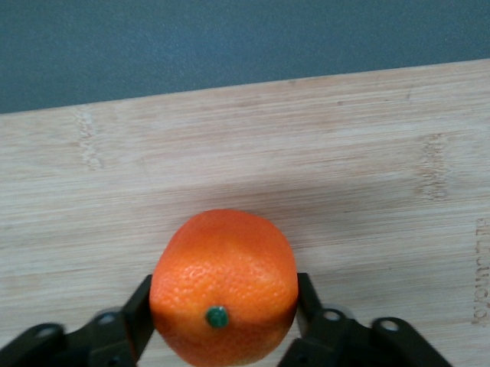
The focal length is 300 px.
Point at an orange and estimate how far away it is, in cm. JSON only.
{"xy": [223, 290], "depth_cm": 11.4}
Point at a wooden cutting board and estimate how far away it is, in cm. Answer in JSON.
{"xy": [366, 164], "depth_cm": 16.0}
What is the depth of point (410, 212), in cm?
16.5
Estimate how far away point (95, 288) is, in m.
0.175
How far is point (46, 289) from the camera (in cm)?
17.5
